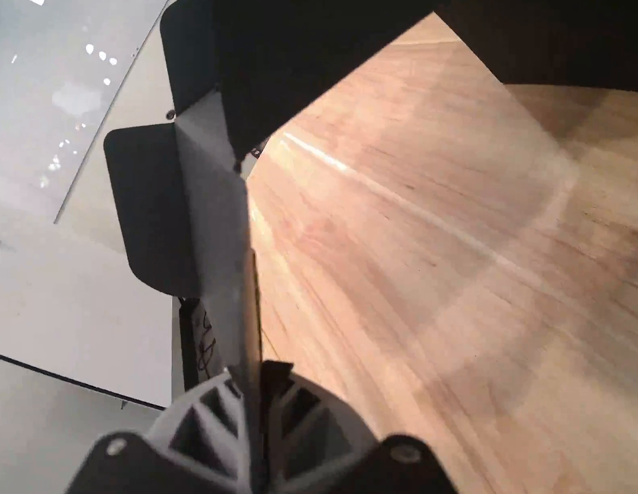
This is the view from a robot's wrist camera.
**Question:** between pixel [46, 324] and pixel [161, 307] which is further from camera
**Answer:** Pixel [161, 307]

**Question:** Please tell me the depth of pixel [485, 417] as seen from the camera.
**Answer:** 0.25 metres

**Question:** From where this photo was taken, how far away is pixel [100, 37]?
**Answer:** 2.07 metres

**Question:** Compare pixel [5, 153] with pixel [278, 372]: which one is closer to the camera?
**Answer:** Pixel [278, 372]

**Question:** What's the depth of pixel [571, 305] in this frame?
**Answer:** 0.24 metres

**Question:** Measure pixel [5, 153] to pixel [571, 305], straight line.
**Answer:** 2.90 metres

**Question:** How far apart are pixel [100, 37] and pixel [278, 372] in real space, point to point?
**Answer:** 2.66 metres

